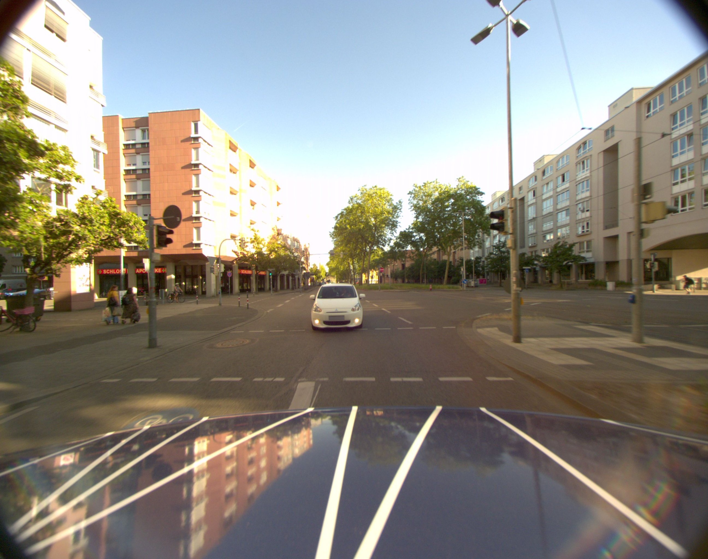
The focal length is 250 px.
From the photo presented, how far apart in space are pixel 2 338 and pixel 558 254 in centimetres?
4533

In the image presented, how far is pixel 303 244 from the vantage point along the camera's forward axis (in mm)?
66073

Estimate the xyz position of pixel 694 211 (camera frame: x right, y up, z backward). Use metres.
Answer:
(30.65, 6.37, -22.49)

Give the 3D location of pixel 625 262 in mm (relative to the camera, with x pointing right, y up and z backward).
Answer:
(30818, 2290, -28368)

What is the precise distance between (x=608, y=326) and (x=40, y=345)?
17.9m

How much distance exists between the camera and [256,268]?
109 ft

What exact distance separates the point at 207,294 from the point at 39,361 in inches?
1280

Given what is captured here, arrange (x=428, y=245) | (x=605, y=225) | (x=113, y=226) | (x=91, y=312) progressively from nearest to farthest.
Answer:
(x=113, y=226)
(x=91, y=312)
(x=605, y=225)
(x=428, y=245)

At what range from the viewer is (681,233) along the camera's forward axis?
23499 mm

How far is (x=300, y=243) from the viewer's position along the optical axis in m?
62.9

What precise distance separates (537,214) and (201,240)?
52.3m

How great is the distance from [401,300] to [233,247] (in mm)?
23518

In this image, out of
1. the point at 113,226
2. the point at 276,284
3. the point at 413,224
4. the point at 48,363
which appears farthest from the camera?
the point at 413,224

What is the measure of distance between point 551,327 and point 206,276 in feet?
128

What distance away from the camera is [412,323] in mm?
9363

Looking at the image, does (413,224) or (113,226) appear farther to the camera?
(413,224)

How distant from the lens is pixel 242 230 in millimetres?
34751

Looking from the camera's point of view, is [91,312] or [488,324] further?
[91,312]

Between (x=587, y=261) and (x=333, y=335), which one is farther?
(x=587, y=261)

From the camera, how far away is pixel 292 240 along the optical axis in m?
58.9

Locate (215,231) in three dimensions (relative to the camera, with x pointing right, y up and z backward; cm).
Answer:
(-1665, 597, -2950)

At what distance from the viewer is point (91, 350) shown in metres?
6.65

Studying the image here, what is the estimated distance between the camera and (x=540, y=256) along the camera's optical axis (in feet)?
123
